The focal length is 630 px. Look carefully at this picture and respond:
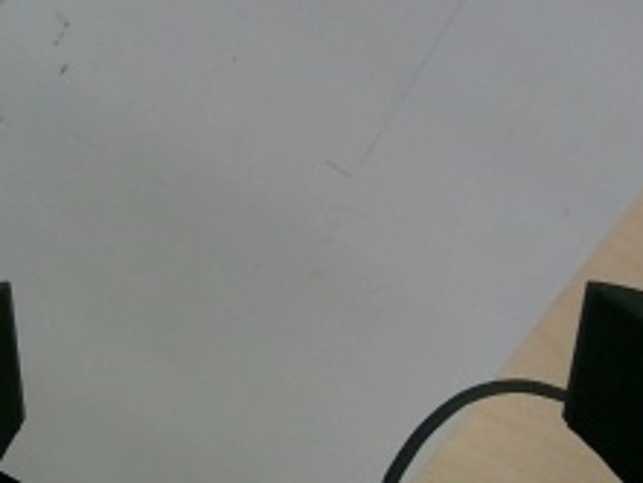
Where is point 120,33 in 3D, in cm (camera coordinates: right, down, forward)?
(-10.0, -10.4, 30.9)

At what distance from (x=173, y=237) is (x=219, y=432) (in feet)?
0.388

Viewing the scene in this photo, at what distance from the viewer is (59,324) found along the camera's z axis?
0.339m

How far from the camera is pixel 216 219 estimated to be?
333mm

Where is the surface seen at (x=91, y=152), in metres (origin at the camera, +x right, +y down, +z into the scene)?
(-0.120, -0.047, 0.320)

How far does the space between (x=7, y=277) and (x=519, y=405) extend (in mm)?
304

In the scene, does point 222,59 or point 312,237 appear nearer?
point 222,59

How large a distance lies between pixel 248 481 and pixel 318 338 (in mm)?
99

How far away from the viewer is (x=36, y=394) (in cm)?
34.6

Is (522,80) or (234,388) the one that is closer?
(522,80)

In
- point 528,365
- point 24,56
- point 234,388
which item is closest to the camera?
point 24,56

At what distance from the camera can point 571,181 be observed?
34.3 cm

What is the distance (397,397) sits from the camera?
362 mm

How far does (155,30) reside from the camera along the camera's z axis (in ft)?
1.019

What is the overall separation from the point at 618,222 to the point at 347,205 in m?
0.147

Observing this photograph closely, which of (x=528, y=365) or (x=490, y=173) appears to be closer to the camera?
(x=490, y=173)

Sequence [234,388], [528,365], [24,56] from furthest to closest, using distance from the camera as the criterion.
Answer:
[528,365], [234,388], [24,56]

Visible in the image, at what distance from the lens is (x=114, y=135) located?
12.58 inches

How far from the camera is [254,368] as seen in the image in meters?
0.352

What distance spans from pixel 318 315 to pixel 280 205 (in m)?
0.064

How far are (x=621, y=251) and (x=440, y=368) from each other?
0.379 ft

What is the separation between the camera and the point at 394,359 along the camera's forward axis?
35.7 cm

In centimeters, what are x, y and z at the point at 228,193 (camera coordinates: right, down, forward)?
(-4.9, -2.5, 33.0)
